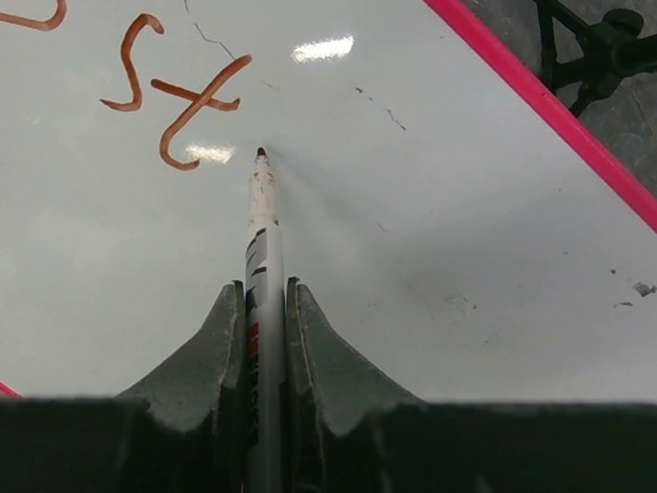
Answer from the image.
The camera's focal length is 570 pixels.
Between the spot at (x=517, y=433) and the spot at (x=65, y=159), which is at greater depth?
spot at (x=65, y=159)

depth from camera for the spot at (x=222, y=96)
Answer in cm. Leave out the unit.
17.7

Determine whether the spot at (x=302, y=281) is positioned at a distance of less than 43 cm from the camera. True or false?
True

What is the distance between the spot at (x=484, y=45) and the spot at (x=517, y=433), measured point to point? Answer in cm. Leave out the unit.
14.0

